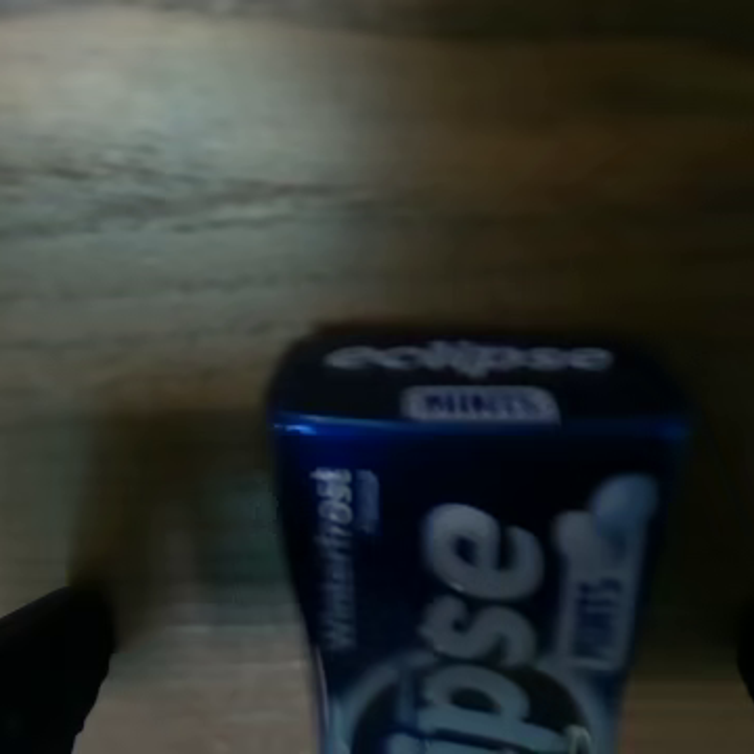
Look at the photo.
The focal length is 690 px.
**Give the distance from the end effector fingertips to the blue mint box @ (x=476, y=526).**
4 cm.

